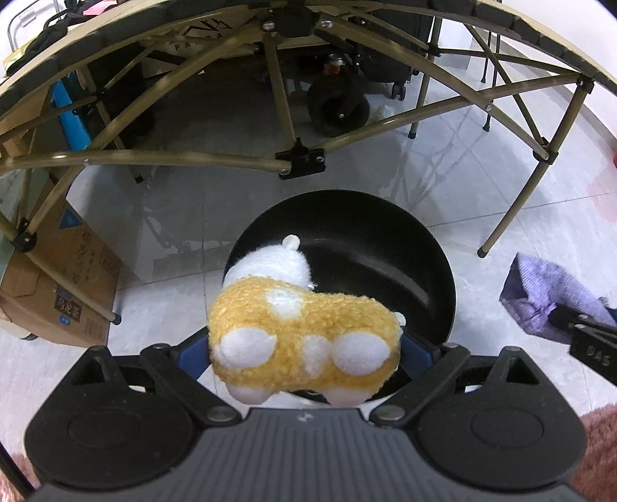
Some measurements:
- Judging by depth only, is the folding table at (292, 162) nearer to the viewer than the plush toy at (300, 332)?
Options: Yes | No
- No
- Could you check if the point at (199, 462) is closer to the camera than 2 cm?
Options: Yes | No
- No
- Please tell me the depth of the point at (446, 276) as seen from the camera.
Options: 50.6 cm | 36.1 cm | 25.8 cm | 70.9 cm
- 25.8 cm
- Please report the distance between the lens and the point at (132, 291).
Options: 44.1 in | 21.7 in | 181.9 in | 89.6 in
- 21.7 in
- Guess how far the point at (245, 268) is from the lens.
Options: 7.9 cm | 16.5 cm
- 16.5 cm
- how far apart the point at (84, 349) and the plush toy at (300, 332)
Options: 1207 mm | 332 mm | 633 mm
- 633 mm
